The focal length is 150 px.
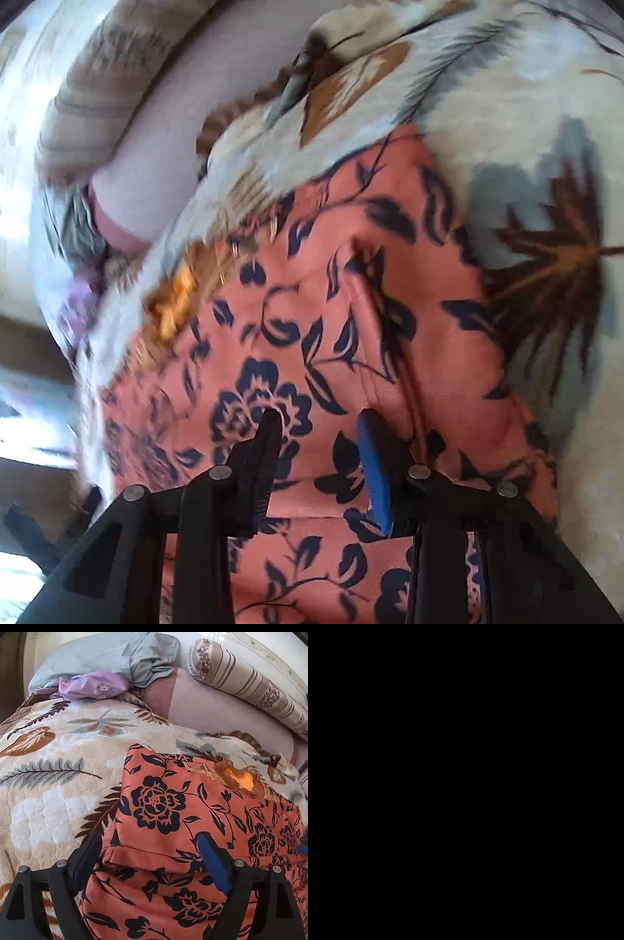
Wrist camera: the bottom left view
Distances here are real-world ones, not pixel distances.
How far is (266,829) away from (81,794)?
290 mm

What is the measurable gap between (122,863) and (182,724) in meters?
0.445

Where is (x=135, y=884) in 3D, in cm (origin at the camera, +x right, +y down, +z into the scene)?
(-1.7, 9.3, 11.5)

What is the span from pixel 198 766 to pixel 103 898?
249 millimetres

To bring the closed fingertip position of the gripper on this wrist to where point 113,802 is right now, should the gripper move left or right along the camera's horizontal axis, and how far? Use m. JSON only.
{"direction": "left", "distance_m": 0.048}

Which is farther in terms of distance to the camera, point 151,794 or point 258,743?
point 258,743

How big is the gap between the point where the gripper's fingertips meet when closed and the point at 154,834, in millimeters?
21

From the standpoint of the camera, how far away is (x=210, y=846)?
0.087m

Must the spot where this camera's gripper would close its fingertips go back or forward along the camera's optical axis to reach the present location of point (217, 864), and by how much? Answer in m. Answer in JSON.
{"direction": "back", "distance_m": 0.056}

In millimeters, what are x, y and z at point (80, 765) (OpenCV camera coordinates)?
(-115, -34, 207)

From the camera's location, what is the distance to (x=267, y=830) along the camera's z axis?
18.1 centimetres

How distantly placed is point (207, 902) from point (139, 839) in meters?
0.099

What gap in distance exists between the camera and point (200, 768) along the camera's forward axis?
0.858ft

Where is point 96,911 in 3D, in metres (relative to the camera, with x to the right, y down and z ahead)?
(-0.050, 0.111, 0.085)

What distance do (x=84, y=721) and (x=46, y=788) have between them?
219 mm

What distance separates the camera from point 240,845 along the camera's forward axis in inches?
6.04

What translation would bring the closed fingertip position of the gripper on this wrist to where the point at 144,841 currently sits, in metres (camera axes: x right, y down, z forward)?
(-0.005, 0.013, 0.012)

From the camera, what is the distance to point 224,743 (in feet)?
1.323

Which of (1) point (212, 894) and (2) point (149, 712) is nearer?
(1) point (212, 894)

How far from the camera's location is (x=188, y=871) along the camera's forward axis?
0.124 metres

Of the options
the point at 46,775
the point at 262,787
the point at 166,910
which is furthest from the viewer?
the point at 262,787

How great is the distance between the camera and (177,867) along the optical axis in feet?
0.412

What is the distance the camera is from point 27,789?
0.506 ft

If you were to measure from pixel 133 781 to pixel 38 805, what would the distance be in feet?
0.440

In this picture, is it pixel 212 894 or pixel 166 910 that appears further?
pixel 212 894

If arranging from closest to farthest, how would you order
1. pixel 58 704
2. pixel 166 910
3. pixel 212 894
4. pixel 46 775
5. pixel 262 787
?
pixel 166 910
pixel 212 894
pixel 46 775
pixel 262 787
pixel 58 704

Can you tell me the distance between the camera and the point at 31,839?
114mm
